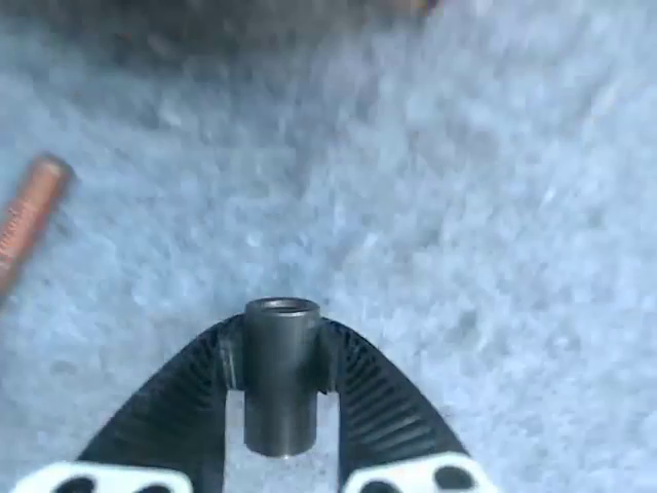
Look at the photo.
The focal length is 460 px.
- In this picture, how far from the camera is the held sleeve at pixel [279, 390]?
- Close to 4.4 inches.
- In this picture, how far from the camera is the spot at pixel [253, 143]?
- Close to 4.9 inches.
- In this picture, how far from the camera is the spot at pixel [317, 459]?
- Close to 5.8 inches.
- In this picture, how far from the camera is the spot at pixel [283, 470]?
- Close to 5.8 inches.
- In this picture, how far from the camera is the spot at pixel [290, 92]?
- Close to 4.8 inches.
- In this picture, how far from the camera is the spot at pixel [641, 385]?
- Close to 5.7 inches.
